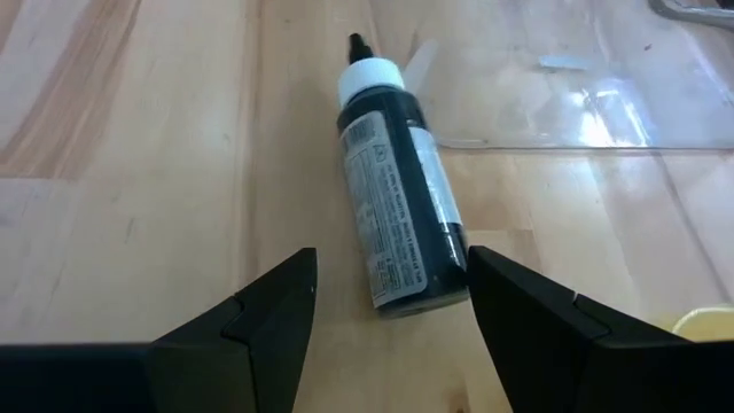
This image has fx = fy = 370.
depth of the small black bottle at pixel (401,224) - 11.1cm
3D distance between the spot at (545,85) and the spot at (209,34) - 16.7cm
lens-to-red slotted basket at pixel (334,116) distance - not found
